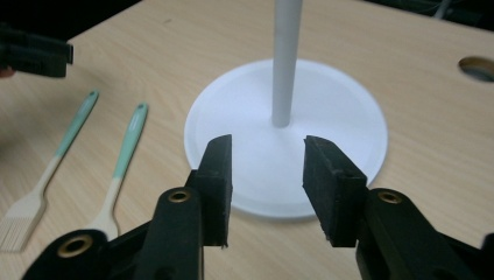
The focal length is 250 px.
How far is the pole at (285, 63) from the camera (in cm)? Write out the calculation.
Real size ~ 1.8 cm
Edges: (273, 62), (295, 64)
Size in the image = sqrt((295 - 273)**2 + (64 - 62)**2) = 22 px
Depth = focal length * real size / size in the image = 250 * 1.8 / 22 = 20.5 cm
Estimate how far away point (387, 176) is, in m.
0.23
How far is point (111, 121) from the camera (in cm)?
31.0
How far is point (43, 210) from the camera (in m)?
0.25
